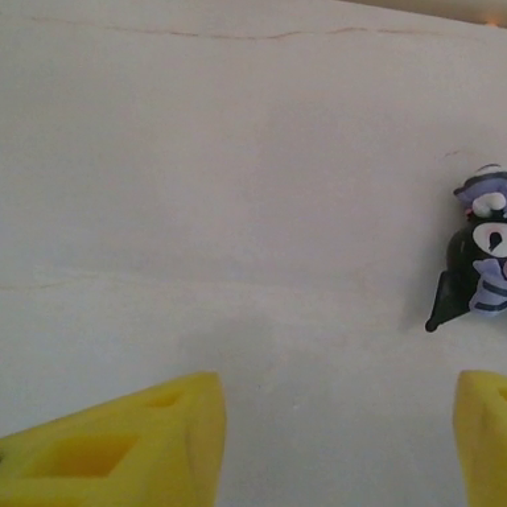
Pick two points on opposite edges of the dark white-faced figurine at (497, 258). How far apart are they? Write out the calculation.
Real size ≈ 5.6 cm
Opposite edges: (493, 315), (506, 167)
Apparent size = √((506 - 493)² + (315 - 167)²) = 149 px
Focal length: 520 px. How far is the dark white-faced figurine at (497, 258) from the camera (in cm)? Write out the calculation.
Distance from the camera = focal length × real size / apparent size = 520 × 5.6 / 149 = 19.5 cm
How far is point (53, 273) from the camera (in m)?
0.183
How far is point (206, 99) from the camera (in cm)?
21.0
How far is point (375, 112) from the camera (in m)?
0.223
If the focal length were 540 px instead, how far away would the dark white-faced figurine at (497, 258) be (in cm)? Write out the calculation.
Distance from the camera = focal length × real size / apparent size = 540 × 5.6 / 149 = 20.3 cm
